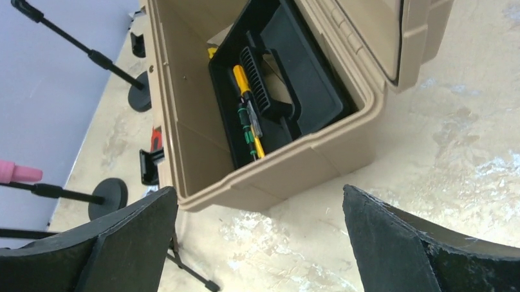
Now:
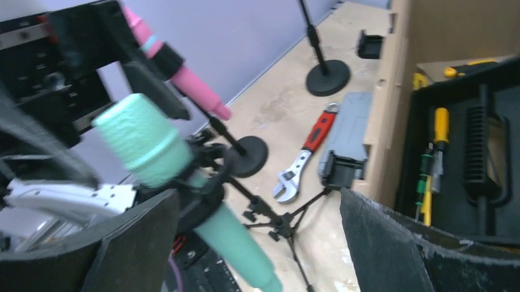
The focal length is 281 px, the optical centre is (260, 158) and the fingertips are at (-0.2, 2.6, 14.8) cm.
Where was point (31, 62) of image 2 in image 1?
out of view
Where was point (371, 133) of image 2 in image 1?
[156, 116]
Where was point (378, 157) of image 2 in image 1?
[168, 134]
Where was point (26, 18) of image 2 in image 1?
out of view
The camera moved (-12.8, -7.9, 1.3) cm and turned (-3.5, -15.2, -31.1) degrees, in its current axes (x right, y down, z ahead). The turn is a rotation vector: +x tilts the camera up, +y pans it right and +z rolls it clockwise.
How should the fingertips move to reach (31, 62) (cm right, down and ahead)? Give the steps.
Match in image 1: out of view, so can't triangulate
Estimated depth ≈ 21.7 cm
Right of the camera ≈ -18.1 cm
Down from the camera ≈ -7.6 cm
From the fingertips = (right, down, depth) − fingertips = (-18.1, -7.6, 21.7) − (-0.2, 2.6, 14.8) = (-17.9, -10.2, 6.9) cm
Between the fingers? no
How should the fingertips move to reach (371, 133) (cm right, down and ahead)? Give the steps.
Match in image 1: (156, 116)
Lens distortion: small
With the camera's turn undone = (156, 116) rotated by (3.5, 15.2, 31.1) degrees = (270, 74)
Disparity in x = 270 − 371 = -101 px
Pixels from centre = 270 − 260 = 10 px
Depth = (focal length × move right − pixels from centre × move ahead) ÷ disparity = (281 × (-12.8) − 10 × 1.3) ÷ (-101) = (-3596.8 − 13) ÷ (-101) = -3609.8 ÷ (-101) = 35.7 cm
Right of the camera = (x − centre x) × depth ÷ focal length = (371 − 260) × 35.7 ÷ 281 = 14.1 cm
Down from the camera = (y − centre y) × depth ÷ focal length = (133 − 158) × 35.7 ÷ 281 = -3.2 cm
From the fingertips = (right, down, depth) − fingertips = (14.1, -3.2, 35.7) − (-0.2, 2.6, 14.8) = (14.3, -5.8, 20.9) cm
Between the fingers? no
